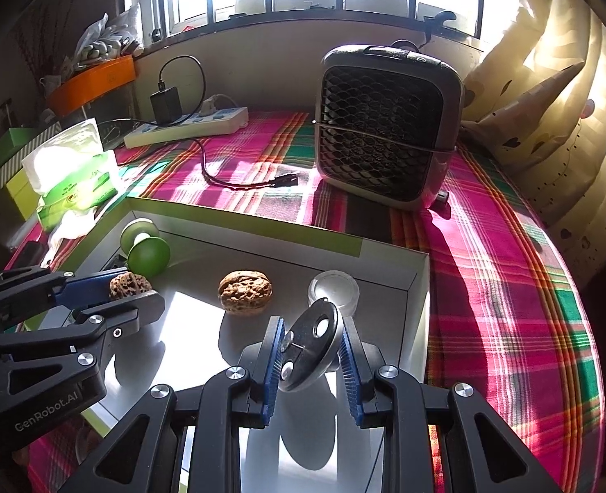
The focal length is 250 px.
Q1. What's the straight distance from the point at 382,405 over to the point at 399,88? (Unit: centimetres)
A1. Around 17.9 centimetres, point to point.

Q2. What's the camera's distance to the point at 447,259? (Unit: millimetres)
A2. Somewhere near 170 millimetres.

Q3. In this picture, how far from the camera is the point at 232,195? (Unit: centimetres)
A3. 22.9 centimetres, roughly.

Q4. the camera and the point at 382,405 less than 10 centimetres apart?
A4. Yes

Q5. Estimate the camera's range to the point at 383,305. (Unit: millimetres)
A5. 142 millimetres, roughly.

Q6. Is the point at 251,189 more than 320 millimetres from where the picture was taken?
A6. No

